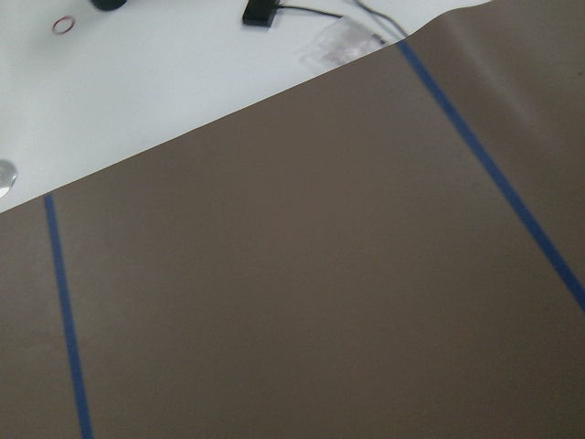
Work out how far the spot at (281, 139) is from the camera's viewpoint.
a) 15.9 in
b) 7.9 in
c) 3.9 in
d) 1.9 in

a

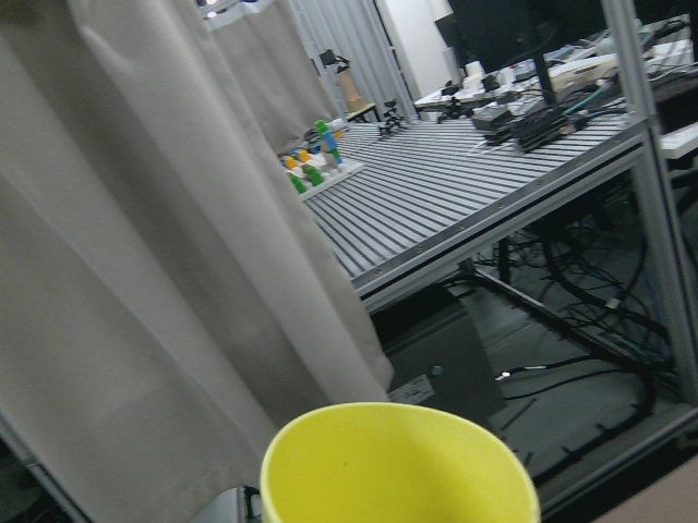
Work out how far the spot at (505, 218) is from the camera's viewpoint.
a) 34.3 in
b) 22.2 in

a

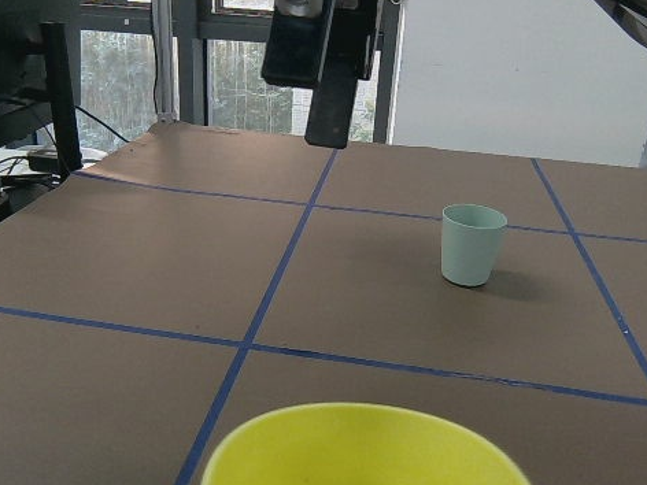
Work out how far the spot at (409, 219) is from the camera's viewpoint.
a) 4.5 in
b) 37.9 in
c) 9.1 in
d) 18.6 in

b

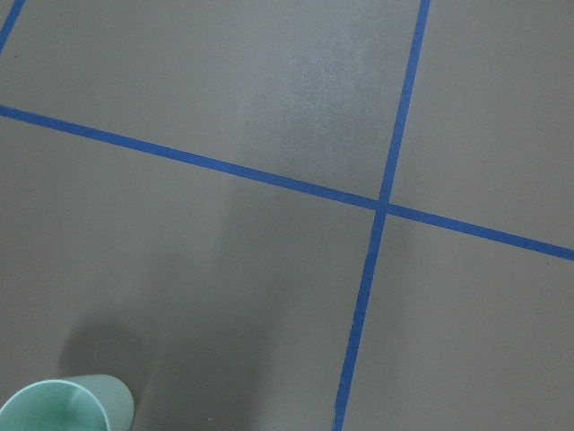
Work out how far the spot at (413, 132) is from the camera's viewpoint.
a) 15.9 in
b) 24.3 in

a

